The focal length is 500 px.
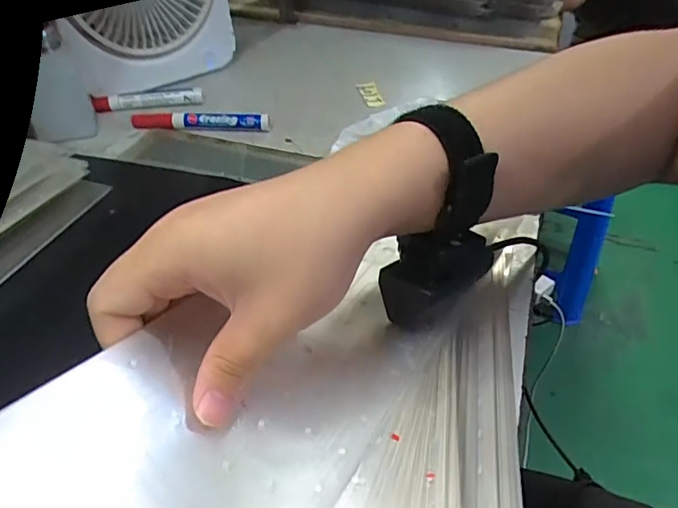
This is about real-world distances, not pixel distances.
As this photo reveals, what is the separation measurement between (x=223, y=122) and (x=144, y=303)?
13.39 inches

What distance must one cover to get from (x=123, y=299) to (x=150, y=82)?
1.552 ft

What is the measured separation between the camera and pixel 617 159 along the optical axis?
286mm

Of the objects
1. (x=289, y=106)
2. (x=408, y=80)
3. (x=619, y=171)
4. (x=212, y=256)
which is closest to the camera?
(x=212, y=256)

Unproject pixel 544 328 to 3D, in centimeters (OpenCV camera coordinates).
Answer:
(39.0, 14.1, 94.7)

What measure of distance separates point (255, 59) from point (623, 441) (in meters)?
1.539

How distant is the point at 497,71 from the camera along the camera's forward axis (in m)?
0.769

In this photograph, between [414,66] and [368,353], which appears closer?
[368,353]

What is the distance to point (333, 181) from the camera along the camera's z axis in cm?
21.2

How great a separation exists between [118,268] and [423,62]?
675mm

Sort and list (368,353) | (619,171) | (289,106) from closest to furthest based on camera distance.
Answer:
(368,353), (619,171), (289,106)

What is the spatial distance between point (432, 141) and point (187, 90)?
0.403m

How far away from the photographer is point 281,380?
0.790 feet

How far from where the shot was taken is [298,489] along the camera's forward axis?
0.669 ft

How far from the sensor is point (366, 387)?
24.3 cm

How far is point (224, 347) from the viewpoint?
210mm

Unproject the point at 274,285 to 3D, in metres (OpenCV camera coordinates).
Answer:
(-0.026, 0.013, 0.199)

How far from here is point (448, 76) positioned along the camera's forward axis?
2.491ft

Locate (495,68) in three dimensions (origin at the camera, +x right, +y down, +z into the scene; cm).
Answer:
(23.5, -27.9, 75.0)

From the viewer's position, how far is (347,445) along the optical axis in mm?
219

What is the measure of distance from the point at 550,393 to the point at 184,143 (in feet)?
3.999

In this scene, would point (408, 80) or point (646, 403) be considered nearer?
point (408, 80)
